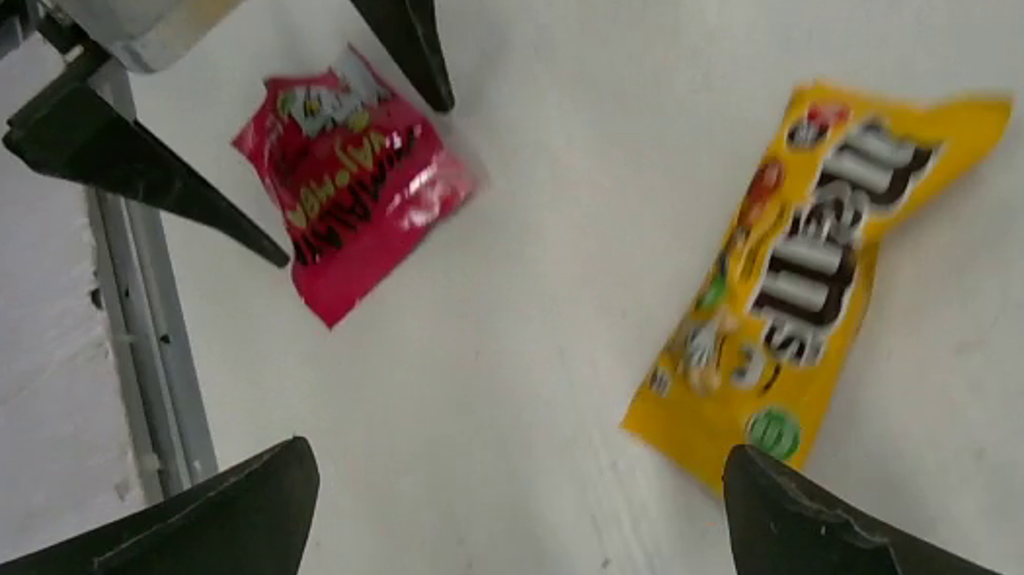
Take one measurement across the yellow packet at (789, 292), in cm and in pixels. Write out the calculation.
Real size: about 12.8 cm
Edges: (685, 466), (904, 102)
Apparent size = sqrt((904 - 685)^2 + (466 - 102)^2) = 425 px
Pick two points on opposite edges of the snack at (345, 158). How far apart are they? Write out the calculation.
Real size: about 7.0 cm
Edges: (283, 218), (406, 101)
Apparent size = sqrt((406 - 283)^2 + (218 - 101)^2) = 170 px
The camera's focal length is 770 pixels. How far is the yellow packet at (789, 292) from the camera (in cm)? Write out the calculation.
Depth = focal length * real size / apparent size = 770 * 12.8 / 425 = 23.2 cm
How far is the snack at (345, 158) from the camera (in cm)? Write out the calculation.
Depth = focal length * real size / apparent size = 770 * 7.0 / 170 = 31.7 cm
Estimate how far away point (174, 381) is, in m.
0.35
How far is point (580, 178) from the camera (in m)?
0.28
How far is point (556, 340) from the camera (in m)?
0.28
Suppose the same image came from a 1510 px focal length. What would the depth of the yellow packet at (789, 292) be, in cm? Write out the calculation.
Depth = focal length * real size / apparent size = 1510 * 12.8 / 425 = 45.5 cm
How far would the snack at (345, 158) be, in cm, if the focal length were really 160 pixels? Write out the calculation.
Depth = focal length * real size / apparent size = 160 * 7.0 / 170 = 6.6 cm
